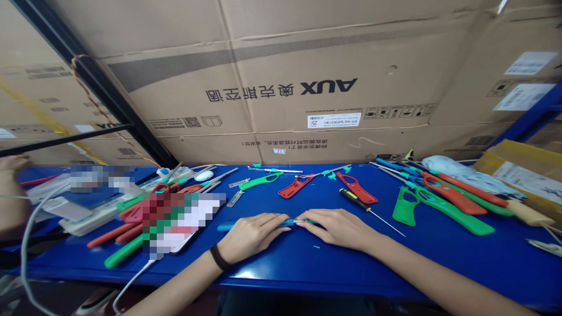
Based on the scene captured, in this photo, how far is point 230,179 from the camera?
46.8 cm

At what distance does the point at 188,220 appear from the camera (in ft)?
1.38

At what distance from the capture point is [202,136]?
0.48 meters

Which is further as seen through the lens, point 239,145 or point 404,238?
point 239,145

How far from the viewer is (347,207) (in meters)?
0.33

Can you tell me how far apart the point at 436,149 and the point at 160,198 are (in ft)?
2.79

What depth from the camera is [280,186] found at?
417 millimetres

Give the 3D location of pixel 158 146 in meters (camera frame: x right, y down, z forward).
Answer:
(-0.471, -0.057, 0.524)

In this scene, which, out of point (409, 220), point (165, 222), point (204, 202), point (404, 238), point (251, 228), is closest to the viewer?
point (251, 228)

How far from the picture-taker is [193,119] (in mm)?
436

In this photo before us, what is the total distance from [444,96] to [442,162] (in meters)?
0.24

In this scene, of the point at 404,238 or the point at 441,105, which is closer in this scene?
the point at 404,238

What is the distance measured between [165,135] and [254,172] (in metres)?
0.35

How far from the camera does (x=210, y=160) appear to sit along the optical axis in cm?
56.7

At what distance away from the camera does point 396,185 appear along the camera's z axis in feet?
1.29

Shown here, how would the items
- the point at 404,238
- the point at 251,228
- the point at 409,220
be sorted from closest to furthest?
the point at 251,228, the point at 404,238, the point at 409,220

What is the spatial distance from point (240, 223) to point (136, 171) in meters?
0.66

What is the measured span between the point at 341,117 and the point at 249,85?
0.890 ft

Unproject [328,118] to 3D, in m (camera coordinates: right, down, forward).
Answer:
(0.123, -0.148, 0.400)

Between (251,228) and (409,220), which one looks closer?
(251,228)

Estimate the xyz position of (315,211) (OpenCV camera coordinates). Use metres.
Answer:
(0.055, 0.131, 0.261)

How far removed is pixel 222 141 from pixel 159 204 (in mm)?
288

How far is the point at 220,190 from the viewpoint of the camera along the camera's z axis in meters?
0.41
